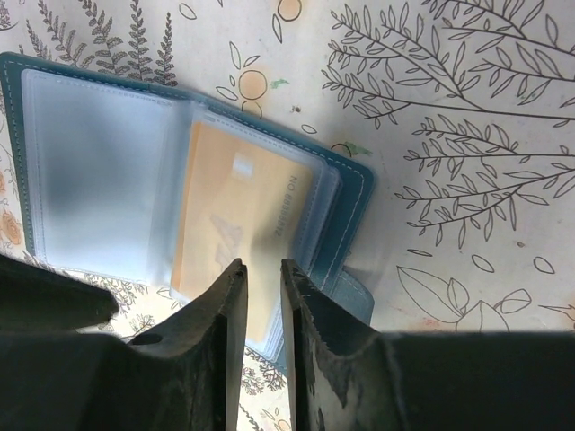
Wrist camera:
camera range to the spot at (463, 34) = 11 cm
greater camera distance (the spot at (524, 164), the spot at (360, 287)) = the spot at (360, 287)
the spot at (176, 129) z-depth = 15 cm
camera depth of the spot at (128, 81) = 15 cm
